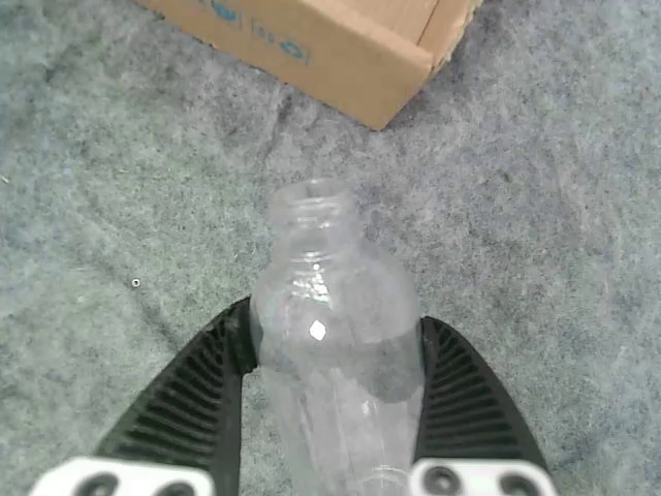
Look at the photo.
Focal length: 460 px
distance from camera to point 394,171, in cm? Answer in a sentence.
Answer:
From the lens, point 394,171 is about 18.1 cm away.
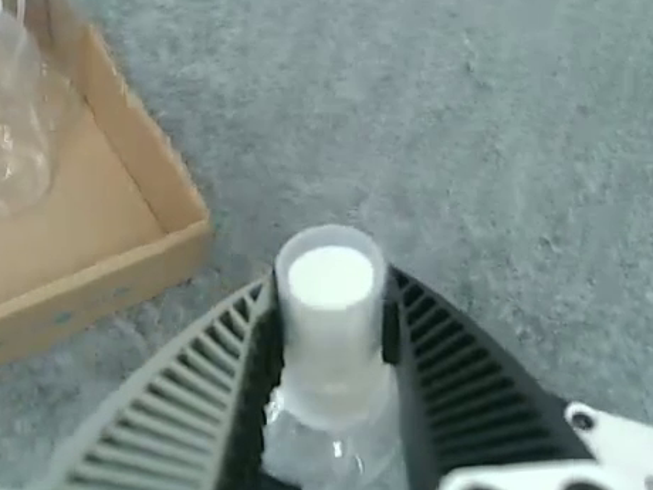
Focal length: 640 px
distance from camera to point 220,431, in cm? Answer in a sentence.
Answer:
From the lens, point 220,431 is about 9.1 cm away.
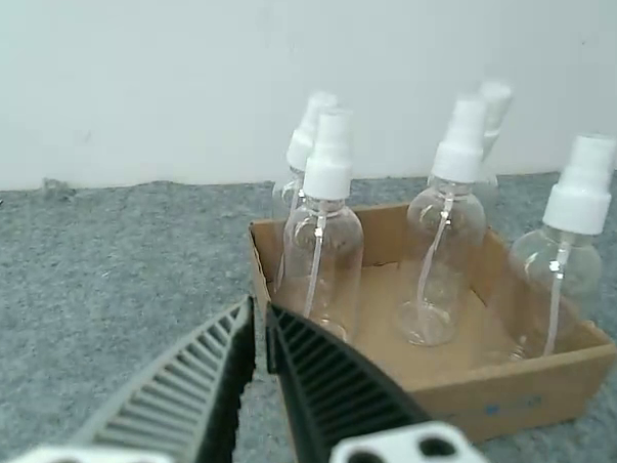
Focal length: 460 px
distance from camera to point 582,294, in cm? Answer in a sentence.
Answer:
From the lens, point 582,294 is about 21.9 cm away.
